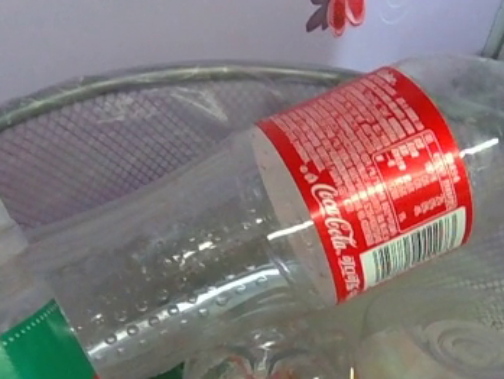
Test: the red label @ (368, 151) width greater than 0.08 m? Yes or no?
No.
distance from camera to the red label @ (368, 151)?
154 mm.
